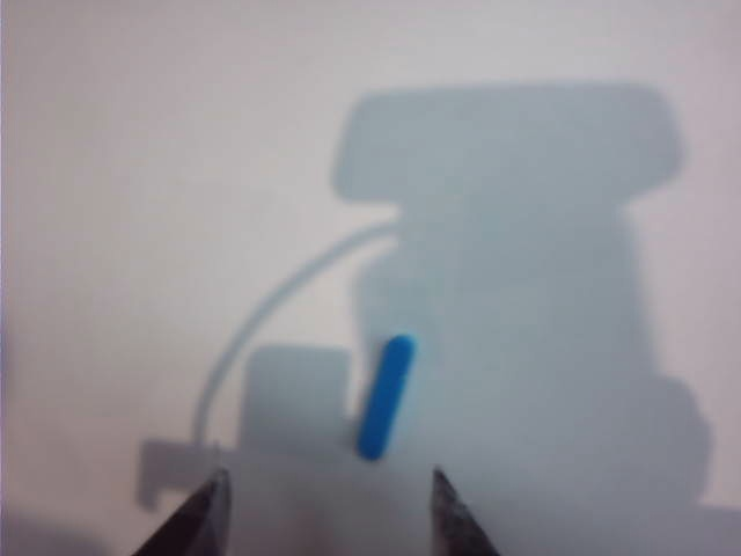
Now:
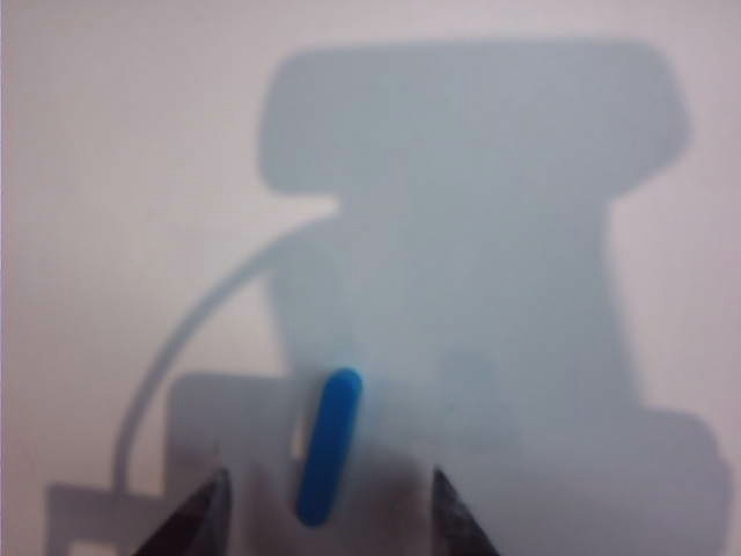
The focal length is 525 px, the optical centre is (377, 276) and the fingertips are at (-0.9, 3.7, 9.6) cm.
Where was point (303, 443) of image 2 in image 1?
[364, 395]
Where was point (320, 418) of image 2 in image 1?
[380, 372]
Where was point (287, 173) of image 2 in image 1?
[359, 187]
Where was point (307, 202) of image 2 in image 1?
[374, 208]
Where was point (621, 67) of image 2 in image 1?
[627, 104]
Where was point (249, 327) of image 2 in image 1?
[320, 305]
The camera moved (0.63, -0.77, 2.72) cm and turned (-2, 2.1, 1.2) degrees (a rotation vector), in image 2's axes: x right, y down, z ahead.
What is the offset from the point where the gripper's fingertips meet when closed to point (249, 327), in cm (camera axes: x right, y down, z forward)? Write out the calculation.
Same point in image 1: (320, 305)
Lens distortion: small
Without the rotation = (320, 305) rotated by (2, -2.1, -1.2) degrees = (301, 288)
Parallax in x = 301 - 249 = 52 px
Pixels from centre = 301 - 377 = -76 px
Depth = (focal length * move right - pixels from centre * move ahead) / parallax = (525 * 0.63 - (-76) * 2.72) / 52 = (330.75 - (-206.72)) / 52 = 537.47 / 52 = 10.3 cm
Right of the camera = (x - centre x) * depth / focal length = (249 - 377) * 10.3 / 525 = -2.5 cm
Down from the camera = (y - centre y) * depth / focal length = (327 - 276) * 10.3 / 525 = 1.0 cm
Offset = (right, down, depth) - fingertips = (-2.5, 1.0, 10.3) - (-0.9, 3.7, 9.6) = (-1.6, -2.7, 0.7) cm
Between the fingers? no
